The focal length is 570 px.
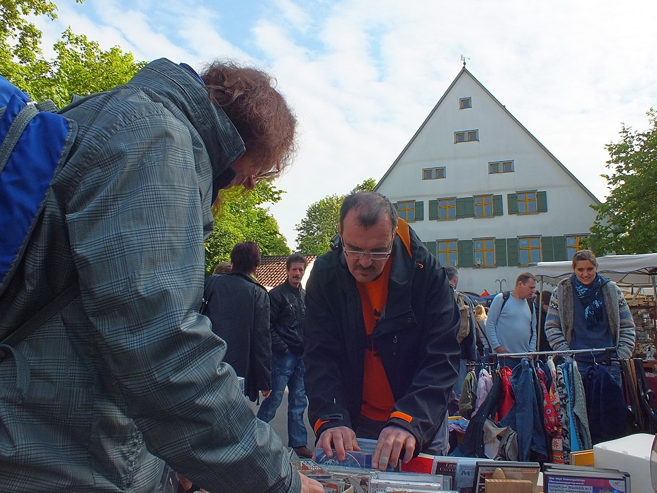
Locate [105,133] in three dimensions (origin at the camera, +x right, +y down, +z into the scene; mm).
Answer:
(-394, -199, 1002)

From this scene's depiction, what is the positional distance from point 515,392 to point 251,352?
2.39 metres

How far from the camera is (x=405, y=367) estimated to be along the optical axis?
2346mm

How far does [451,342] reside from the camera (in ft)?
7.49

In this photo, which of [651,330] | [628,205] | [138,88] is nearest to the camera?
[138,88]

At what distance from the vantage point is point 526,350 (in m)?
6.89

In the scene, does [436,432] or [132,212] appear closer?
[132,212]

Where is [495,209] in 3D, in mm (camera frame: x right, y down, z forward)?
(8644, -1938, 29655)

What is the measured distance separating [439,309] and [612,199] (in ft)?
85.3

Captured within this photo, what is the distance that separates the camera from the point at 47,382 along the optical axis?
988 mm

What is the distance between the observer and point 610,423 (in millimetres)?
4814

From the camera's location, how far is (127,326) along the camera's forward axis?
94 cm

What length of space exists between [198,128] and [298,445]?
5.10m

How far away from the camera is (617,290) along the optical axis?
5217 mm

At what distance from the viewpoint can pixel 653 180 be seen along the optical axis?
78.2 ft

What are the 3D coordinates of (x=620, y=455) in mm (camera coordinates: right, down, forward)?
(1163, 832, 2288)

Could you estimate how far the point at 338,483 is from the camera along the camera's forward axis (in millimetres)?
1662

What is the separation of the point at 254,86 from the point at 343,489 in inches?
45.1

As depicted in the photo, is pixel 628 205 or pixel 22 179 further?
pixel 628 205

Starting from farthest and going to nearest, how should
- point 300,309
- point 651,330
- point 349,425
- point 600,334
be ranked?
point 651,330
point 300,309
point 600,334
point 349,425

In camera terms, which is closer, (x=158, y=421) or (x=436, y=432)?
(x=158, y=421)

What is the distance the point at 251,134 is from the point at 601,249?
26395 millimetres

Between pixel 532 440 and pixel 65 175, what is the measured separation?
474 cm
